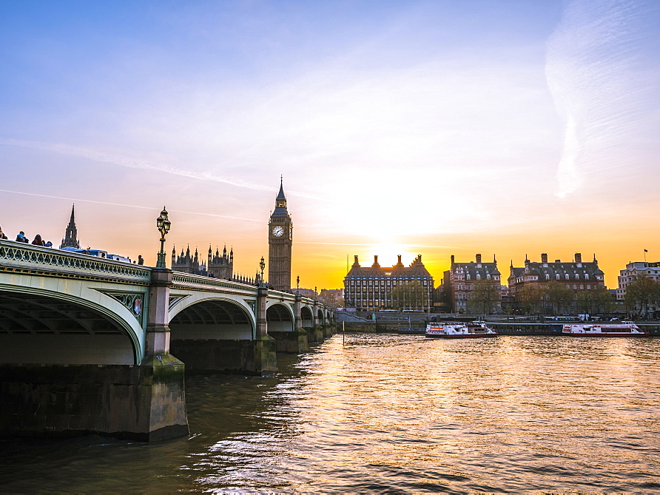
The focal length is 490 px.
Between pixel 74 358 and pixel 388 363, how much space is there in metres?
35.4

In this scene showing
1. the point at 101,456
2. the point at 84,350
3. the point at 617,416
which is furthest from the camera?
the point at 617,416

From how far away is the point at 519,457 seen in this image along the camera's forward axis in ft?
60.8

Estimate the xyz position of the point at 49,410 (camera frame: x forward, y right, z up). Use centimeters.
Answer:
(1979, -1134, -660)

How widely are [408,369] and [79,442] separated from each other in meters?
31.8

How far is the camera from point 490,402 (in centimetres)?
2901

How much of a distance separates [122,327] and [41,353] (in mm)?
4155

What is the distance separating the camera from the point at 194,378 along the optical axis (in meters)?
36.3

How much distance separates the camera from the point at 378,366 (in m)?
48.0

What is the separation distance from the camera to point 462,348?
7179cm

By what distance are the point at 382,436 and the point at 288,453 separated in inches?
183

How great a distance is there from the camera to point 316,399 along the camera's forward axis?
29.7 metres

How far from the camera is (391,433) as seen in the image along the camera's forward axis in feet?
72.2

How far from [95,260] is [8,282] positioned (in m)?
3.99

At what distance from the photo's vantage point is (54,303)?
1763cm

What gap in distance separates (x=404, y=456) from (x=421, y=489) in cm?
311

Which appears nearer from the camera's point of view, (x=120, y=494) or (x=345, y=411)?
(x=120, y=494)

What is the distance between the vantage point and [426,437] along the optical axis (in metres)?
21.3

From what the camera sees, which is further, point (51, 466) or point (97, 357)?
point (97, 357)

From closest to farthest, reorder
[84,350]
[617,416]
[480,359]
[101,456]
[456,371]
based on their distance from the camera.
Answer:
1. [101,456]
2. [84,350]
3. [617,416]
4. [456,371]
5. [480,359]

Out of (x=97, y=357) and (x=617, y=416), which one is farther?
(x=617, y=416)

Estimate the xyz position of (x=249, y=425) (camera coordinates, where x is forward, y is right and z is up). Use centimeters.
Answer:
(2338, -381, -844)

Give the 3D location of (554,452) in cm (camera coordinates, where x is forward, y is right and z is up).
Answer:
(1922, 866, -791)
